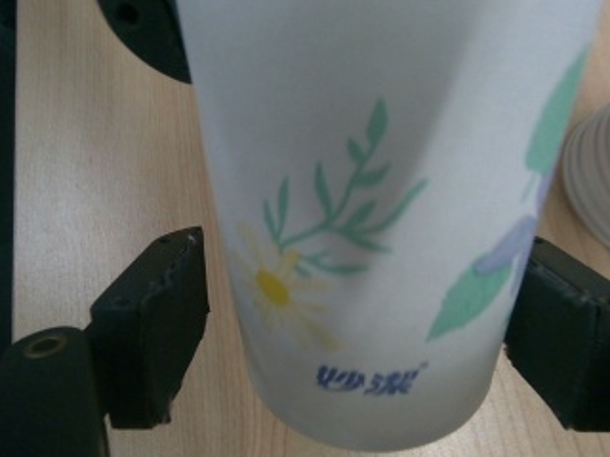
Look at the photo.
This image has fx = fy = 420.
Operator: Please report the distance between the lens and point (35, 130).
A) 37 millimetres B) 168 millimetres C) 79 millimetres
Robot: B
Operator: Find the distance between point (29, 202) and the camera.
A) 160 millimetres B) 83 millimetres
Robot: A
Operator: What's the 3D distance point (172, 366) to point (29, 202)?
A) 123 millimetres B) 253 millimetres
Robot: A
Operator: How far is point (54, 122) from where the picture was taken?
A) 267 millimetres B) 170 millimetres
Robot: B
